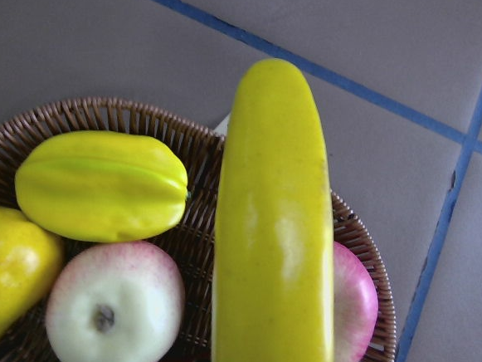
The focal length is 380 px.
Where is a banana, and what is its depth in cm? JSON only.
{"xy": [274, 278], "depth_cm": 11.1}
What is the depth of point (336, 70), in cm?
31.7
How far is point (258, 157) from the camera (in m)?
0.128
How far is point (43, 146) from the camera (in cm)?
23.2
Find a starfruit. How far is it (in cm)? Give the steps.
Position in the image: (94, 186)
Edge pixels: (15, 186), (186, 186)
Size in the image = 186 - 15 = 171 px
Physical size: about 10.0 cm
Depth = focal length * physical size / size in the image = 380 * 10.0 / 171 = 22.2 cm
